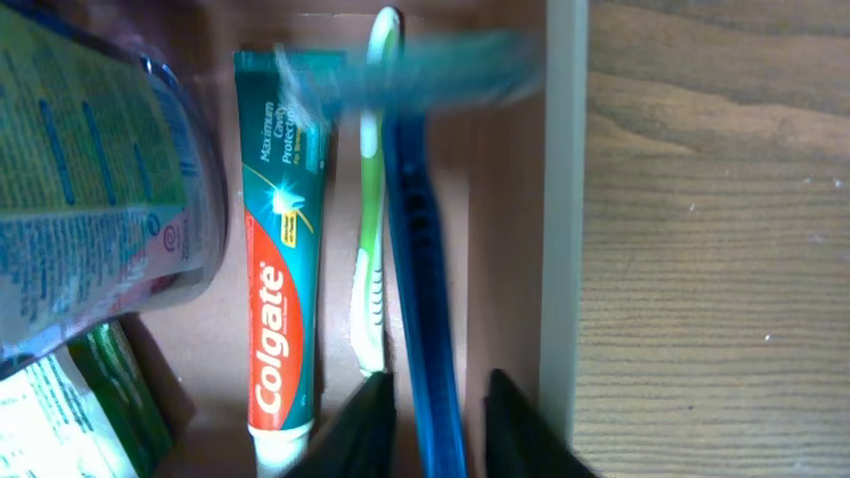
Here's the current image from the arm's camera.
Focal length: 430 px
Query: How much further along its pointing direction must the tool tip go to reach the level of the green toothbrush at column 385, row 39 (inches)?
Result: 3.4 in
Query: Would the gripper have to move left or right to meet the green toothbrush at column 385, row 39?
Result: left
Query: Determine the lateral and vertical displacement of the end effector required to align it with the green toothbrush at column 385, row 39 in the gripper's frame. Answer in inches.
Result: left: 0.5 in; up: 2.7 in
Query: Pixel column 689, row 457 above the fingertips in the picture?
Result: no
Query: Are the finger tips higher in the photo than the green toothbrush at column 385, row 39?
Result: no
